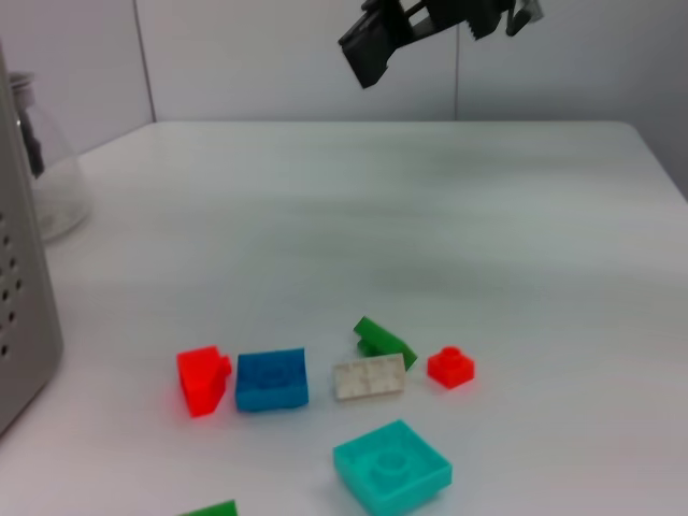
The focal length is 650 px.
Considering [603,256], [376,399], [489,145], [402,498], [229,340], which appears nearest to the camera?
[402,498]

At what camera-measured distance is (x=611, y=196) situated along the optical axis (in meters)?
0.52

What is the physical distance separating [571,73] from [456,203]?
0.35 metres

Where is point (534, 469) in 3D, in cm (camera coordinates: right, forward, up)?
(7.5, 24.9, -7.8)

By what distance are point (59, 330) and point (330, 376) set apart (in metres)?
0.13

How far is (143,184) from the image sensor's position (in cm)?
61.1

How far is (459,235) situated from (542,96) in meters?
0.40

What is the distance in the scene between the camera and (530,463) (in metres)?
0.25

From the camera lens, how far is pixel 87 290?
411mm

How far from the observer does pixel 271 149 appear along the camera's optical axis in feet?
2.32

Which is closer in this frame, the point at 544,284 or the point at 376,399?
the point at 376,399

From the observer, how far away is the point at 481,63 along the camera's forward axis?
30.73 inches

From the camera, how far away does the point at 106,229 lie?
1.666 ft

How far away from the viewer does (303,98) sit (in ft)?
2.73

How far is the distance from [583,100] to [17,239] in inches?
26.62

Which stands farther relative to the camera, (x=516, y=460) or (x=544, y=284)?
(x=544, y=284)

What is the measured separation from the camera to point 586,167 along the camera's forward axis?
1.945 feet

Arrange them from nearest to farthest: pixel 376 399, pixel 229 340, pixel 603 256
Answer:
pixel 376 399 → pixel 229 340 → pixel 603 256

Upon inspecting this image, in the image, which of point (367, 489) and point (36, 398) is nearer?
point (367, 489)

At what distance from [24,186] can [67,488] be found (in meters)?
0.13

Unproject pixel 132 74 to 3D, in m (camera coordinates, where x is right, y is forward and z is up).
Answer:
(-0.254, 0.818, 0.233)

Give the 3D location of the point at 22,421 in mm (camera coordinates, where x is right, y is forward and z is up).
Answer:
(-139, 291, -70)

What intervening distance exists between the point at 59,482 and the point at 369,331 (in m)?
0.15
